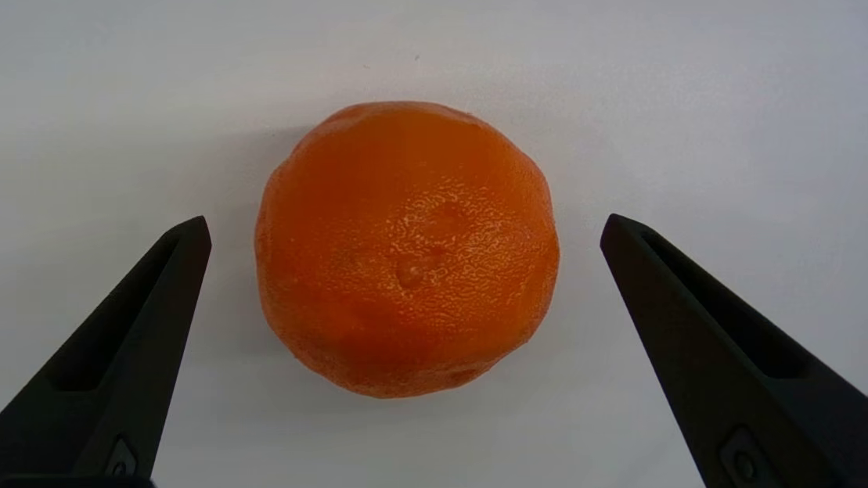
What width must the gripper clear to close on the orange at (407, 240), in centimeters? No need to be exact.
6 cm
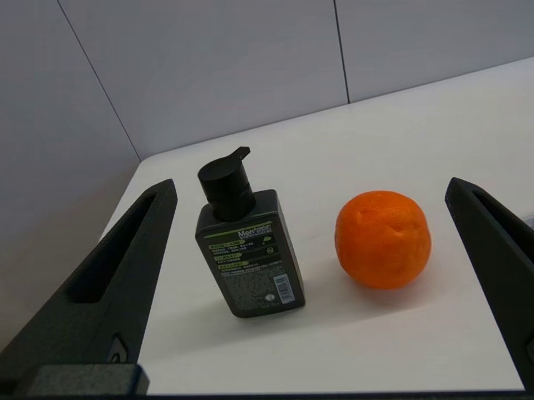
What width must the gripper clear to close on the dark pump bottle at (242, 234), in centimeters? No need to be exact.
6 cm
